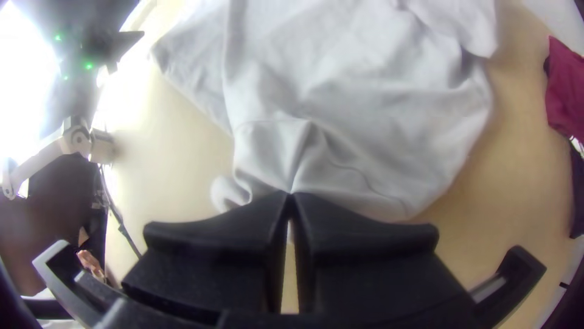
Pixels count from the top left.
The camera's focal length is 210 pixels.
- farthest of the spot at (210, 92) and the spot at (131, 50): the spot at (131, 50)
- estimated depth of the spot at (308, 15): 9.7 inches
- greater camera distance (the spot at (221, 69), the spot at (295, 60)): the spot at (221, 69)
- the spot at (353, 142) depth value: 6.8 inches
- 3D distance between the spot at (210, 92) and the spot at (131, 50): 17.5 inches
